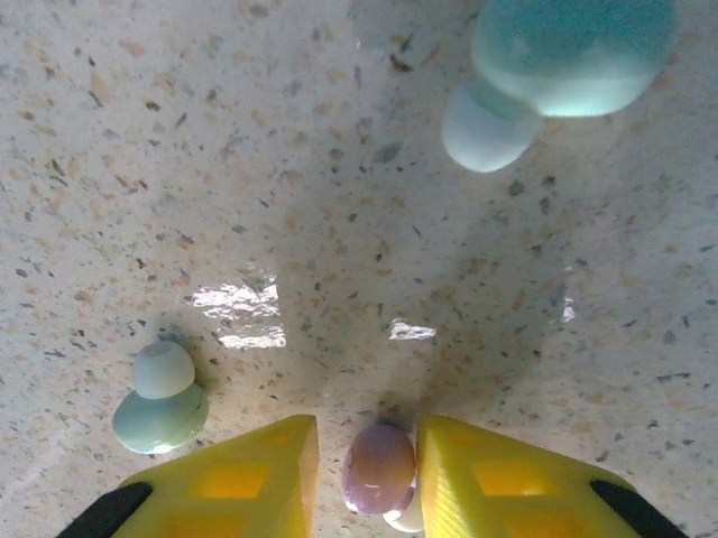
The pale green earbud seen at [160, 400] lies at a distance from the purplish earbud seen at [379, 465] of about 47 mm.
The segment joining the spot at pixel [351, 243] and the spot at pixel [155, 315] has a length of 47 mm.
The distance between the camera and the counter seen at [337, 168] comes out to 71 mm.
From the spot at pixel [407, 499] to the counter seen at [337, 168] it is 69 mm.
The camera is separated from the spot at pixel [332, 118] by 67 mm.
